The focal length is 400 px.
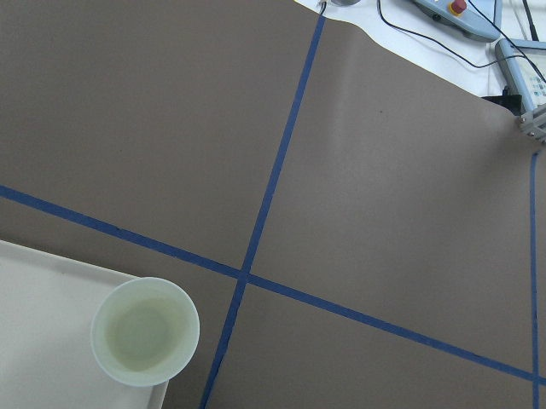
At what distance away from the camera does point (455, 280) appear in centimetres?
50.4

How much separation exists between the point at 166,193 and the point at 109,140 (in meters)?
0.081

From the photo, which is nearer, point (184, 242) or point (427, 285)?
point (184, 242)

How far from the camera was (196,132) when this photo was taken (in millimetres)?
447

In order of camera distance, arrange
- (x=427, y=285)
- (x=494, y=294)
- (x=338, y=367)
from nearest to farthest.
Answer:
(x=338, y=367) < (x=427, y=285) < (x=494, y=294)

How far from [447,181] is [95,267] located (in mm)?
456

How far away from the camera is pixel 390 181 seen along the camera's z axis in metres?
0.518

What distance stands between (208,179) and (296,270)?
5.47 inches

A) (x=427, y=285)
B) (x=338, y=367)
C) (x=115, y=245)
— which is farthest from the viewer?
(x=427, y=285)

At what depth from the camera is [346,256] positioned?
0.461 metres

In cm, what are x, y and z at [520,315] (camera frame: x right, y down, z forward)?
(32.6, 14.4, 52.2)

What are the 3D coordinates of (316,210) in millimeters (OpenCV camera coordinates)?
(51, 4, 468)

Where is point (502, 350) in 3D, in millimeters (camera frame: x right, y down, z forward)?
(286, 180, 494)

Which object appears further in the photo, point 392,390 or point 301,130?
point 301,130

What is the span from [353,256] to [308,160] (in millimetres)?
127

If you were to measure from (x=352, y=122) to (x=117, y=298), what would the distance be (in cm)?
37.0

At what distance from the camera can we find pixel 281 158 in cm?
47.4

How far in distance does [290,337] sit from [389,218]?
0.198 metres

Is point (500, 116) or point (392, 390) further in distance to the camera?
point (500, 116)

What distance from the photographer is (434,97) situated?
0.597 metres

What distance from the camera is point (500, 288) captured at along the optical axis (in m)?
0.525

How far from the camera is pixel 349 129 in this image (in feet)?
1.714

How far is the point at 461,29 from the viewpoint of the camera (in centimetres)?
82.2
